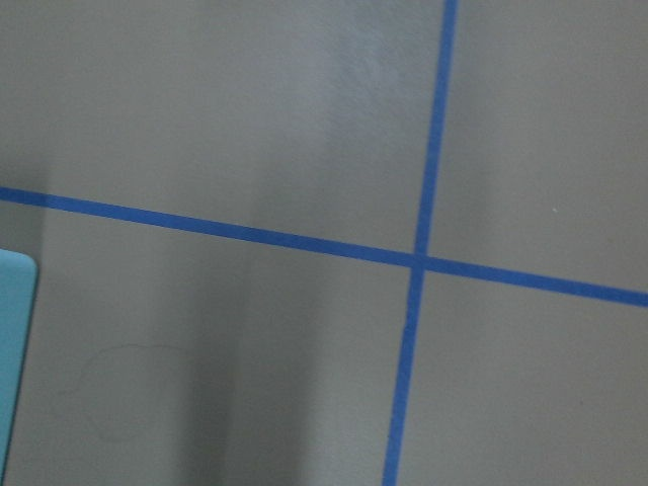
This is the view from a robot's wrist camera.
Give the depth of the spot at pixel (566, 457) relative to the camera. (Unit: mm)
340

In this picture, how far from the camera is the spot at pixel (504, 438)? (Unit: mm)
342

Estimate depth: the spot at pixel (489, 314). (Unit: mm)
347

